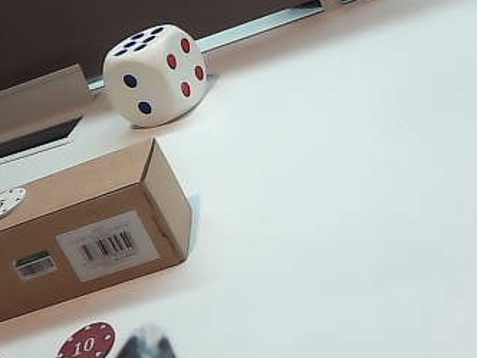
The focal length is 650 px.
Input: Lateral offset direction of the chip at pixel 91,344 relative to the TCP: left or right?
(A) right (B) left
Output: (B)
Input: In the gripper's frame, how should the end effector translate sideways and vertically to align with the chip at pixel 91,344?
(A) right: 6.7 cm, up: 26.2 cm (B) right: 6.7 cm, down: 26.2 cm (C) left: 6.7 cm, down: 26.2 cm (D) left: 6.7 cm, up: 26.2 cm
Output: (C)
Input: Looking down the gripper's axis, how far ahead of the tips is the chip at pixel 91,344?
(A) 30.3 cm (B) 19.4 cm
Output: (B)
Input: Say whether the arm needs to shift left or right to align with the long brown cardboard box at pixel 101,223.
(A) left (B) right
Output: (A)
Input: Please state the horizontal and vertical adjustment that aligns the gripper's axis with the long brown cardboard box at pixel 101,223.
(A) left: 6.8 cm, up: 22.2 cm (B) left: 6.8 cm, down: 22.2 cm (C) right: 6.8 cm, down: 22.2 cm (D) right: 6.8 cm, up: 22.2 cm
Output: (B)
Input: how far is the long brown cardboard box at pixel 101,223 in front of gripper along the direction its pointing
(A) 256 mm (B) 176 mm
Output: (A)
